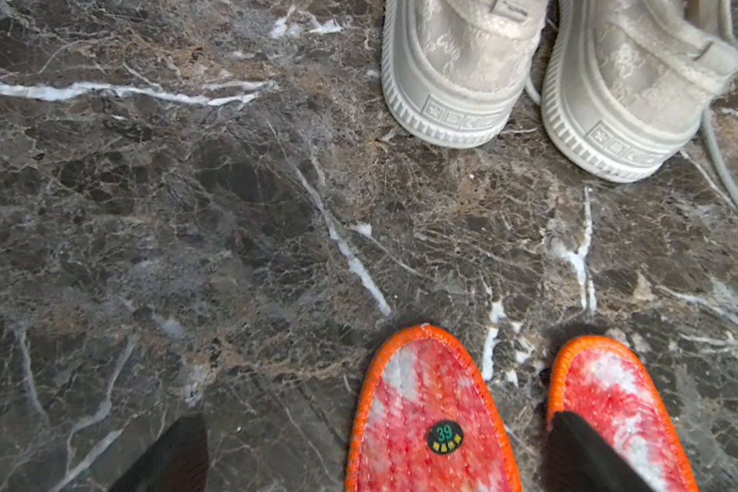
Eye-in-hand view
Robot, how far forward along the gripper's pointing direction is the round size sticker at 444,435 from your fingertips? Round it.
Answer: 6 cm
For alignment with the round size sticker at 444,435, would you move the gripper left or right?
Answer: right
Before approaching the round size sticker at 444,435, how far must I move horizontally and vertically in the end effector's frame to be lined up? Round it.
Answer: right: 3 cm, then down: 9 cm
